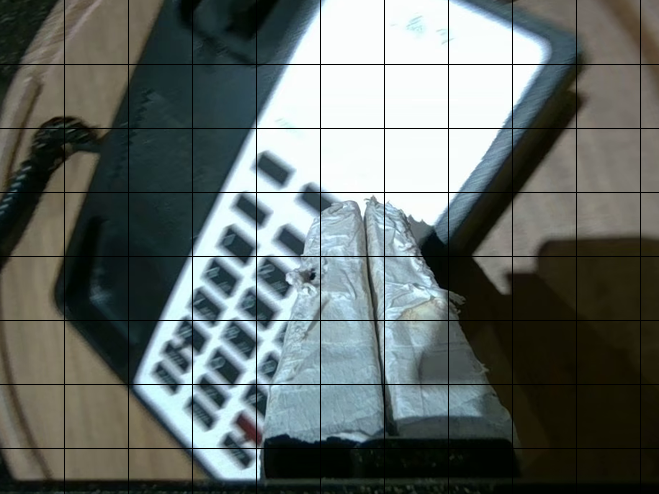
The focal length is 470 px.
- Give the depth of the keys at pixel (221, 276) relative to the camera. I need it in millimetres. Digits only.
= 189
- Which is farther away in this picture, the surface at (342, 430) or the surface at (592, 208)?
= surface at (592, 208)
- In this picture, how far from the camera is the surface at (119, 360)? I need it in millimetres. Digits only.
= 220
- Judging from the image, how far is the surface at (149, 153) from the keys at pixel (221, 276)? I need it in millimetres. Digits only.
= 66
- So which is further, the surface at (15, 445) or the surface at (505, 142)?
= surface at (15, 445)
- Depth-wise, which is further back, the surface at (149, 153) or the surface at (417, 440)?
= surface at (149, 153)
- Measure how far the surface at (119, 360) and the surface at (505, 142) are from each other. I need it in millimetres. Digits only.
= 193
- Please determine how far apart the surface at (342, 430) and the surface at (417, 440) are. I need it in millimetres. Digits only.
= 11
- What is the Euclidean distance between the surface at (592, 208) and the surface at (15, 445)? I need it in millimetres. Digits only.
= 341
